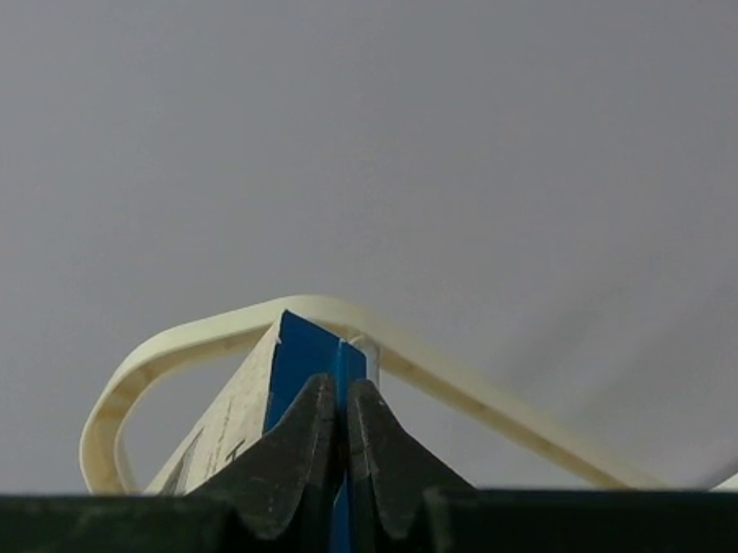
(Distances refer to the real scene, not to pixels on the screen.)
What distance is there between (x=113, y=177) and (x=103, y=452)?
156 mm

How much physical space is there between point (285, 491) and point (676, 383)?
41.8 cm

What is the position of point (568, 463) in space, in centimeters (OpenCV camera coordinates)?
(8.4, 7.9, 27.2)

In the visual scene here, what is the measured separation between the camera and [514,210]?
36.6 centimetres

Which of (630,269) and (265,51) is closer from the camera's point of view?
(265,51)

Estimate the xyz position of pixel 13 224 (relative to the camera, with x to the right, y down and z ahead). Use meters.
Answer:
(-0.208, -0.030, 0.369)

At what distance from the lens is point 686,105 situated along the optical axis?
1.096 ft

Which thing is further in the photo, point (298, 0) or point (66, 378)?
point (66, 378)

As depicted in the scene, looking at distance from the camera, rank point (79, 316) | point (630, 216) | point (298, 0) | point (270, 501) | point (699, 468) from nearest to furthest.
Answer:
point (270, 501) → point (298, 0) → point (630, 216) → point (79, 316) → point (699, 468)

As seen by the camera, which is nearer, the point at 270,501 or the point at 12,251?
the point at 270,501

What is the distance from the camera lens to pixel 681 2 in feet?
1.01

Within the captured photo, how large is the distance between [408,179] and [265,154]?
0.08m

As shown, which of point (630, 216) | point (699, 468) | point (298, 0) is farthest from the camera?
point (699, 468)

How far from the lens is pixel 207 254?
0.38m

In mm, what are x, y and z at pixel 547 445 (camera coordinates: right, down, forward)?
(73, 70, 265)

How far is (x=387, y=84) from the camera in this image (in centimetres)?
32.7

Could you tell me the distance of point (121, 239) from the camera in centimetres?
37.4

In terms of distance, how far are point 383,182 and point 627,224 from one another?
0.14 meters

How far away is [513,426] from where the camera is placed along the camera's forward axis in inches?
10.15

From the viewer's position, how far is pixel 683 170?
353 millimetres

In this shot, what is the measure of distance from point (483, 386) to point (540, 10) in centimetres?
18.1

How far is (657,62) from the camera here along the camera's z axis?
1.059 ft

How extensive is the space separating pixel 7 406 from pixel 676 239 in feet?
1.49
